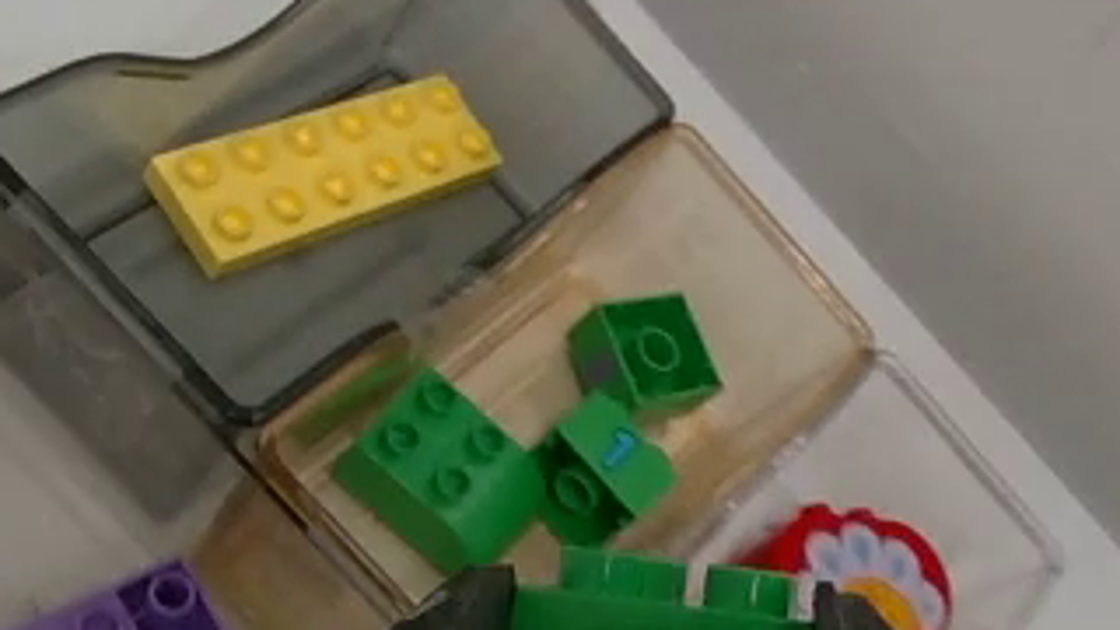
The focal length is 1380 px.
**Question:** Going by the photo, to move the green brick at (638, 348) to where the lego brick at (260, 190) is, would you go right or left?
**Answer:** left

**Question:** Considering only the image's vertical axis, to reach the green brick at (638, 348), which way does the lego brick at (260, 190) need to move?
**Answer:** down

**Question:** Looking at this image, is the lego brick at (260, 190) narrow enough for a gripper whose fingers open to 20 mm? Reply YES or NO.
**Answer:** NO

